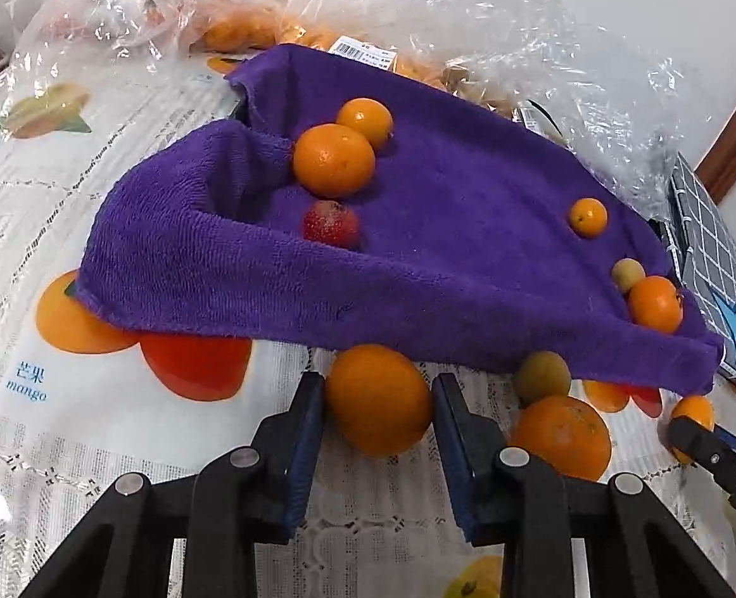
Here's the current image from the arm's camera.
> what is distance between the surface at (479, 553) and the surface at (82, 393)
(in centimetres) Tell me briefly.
distance from the surface at (479, 553) to the surface at (82, 393) is roughly 14.2cm
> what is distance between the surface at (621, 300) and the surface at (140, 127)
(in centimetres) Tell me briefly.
distance from the surface at (621, 300) to the surface at (140, 127) is roughly 32.7cm
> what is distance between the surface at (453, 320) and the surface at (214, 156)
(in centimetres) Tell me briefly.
distance from the surface at (453, 320) to the surface at (214, 156) is roughly 10.8cm
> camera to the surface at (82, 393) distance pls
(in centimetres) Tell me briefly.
Measured from the camera, the surface at (82, 393) is 9.7cm away.
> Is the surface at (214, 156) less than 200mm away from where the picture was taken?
yep
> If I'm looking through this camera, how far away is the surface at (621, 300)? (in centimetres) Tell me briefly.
Along the camera's viewing axis, the surface at (621, 300) is 23.0cm out.
